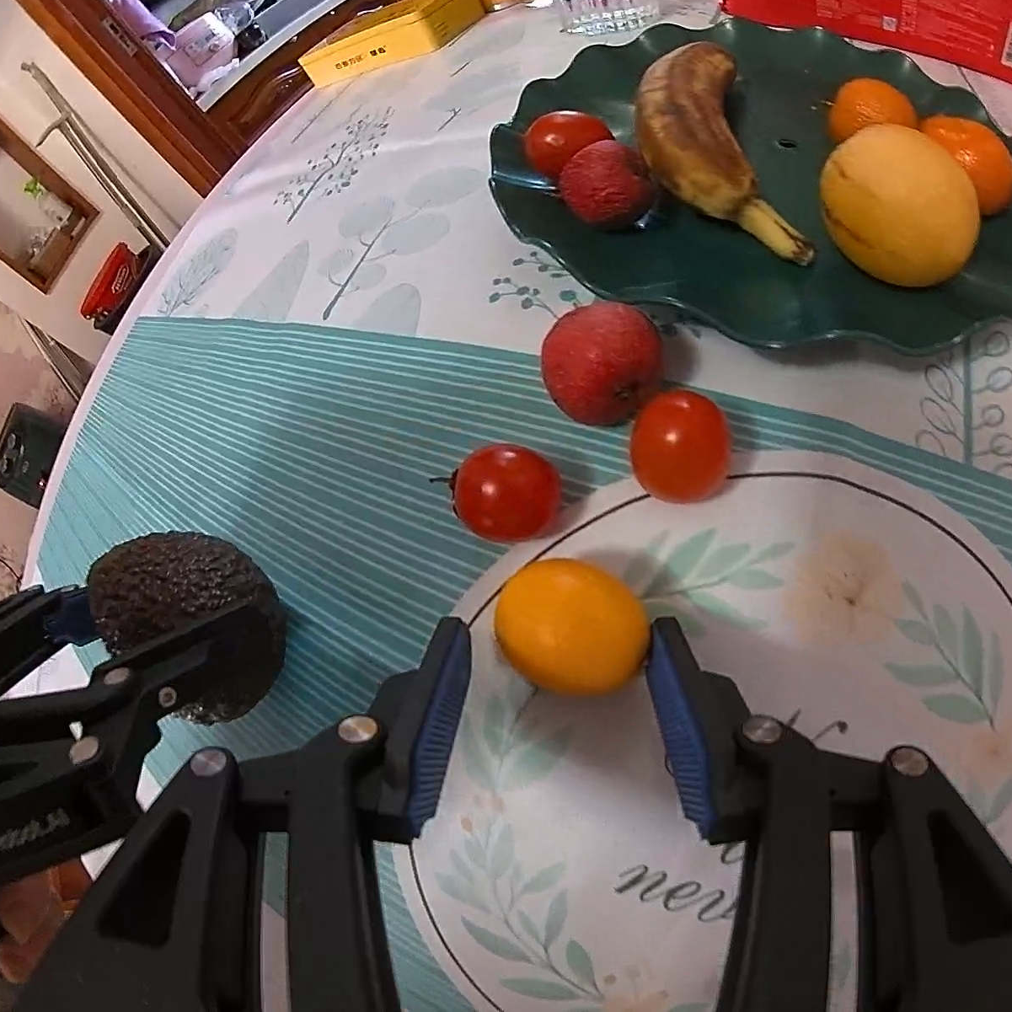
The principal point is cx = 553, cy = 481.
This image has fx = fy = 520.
[request] Identify the banana and give its position relative to the camera as x, y, z in millimetres, using the axes x right, y down, z forward.
[reply] (45, -119, 136)
[request] Estimate the camera-relative 3D coordinates of the loose lychee. Units: millimetres. Axes: x right, y down, z forward.
[reply] (11, -34, 127)
